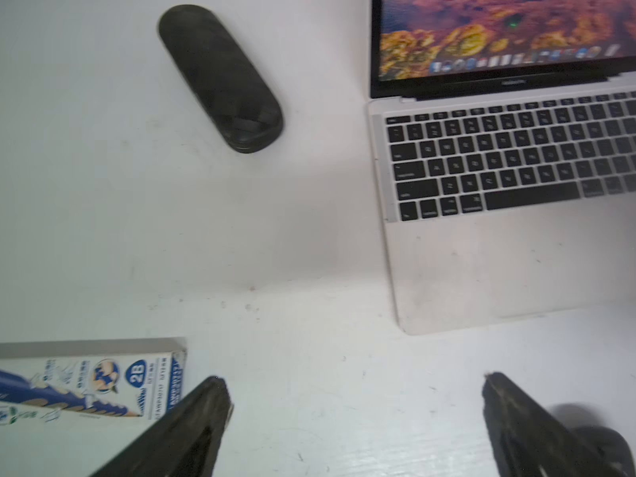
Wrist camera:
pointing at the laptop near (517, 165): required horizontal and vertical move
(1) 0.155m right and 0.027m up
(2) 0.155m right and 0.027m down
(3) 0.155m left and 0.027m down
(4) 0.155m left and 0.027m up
1
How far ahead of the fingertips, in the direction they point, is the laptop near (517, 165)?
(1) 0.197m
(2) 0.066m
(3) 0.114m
1
